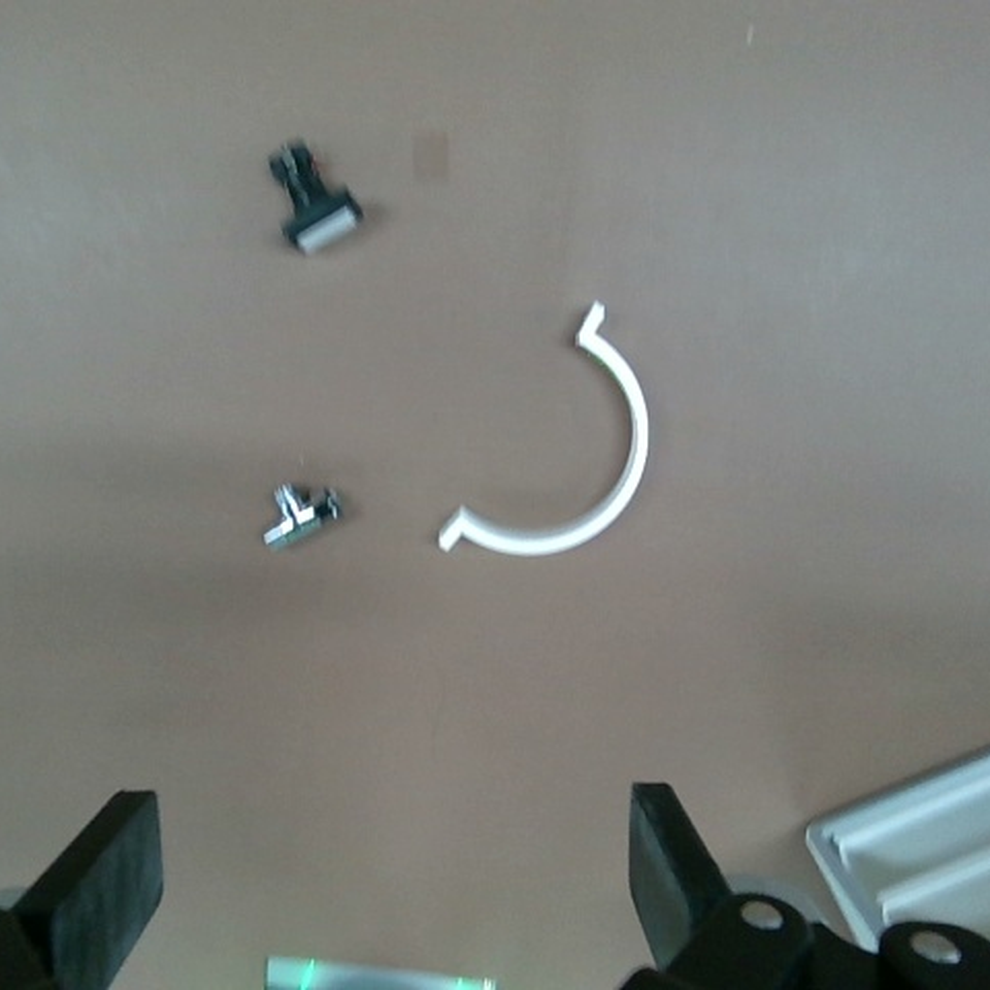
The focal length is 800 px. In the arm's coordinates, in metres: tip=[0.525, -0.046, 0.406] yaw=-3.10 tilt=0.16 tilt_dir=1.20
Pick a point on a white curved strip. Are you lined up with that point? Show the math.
White curved strip: at (473, 526)
Where the gripper would land: (471, 455)
Error right in the image ≈ 0.001 m
Error up in the image ≈ -0.048 m
Image right, in the arm's axes = (cos(yaw), sin(yaw)) = (cos(-3.10), sin(-3.10)) = (-0.999, -0.042)
Image up, in the arm's axes = (-sin(yaw), cos(yaw)) = (0.042, -0.999)
Move = error right × image right + error up × image up = 0.001 × (-0.999, -0.042) + (-0.048) × (0.042, -0.999) = (-0.003, 0.048) m
Target = tip + move = (0.525, -0.046) + (-0.003, 0.048) = (0.522, 0.002) m
Length of the move = √((-0.003)² + 0.048²) = 0.048 m
Lined up (within 0.02 m)? 0.048 ≥ 0.02, so no
